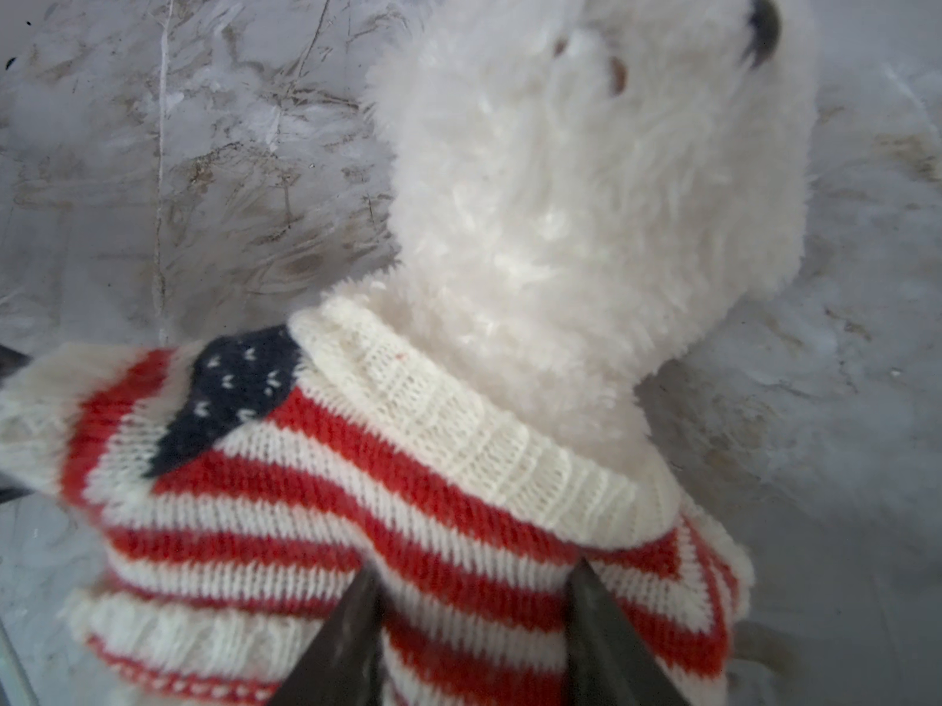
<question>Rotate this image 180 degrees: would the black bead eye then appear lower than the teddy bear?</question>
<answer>Yes.</answer>
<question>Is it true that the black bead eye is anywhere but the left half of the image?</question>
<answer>Yes.</answer>
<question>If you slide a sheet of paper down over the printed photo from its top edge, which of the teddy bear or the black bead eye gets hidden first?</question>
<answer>The black bead eye.</answer>
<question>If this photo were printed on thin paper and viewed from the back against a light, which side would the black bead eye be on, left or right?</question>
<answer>Left.</answer>
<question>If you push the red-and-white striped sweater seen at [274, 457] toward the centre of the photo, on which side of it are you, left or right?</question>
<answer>Left.</answer>
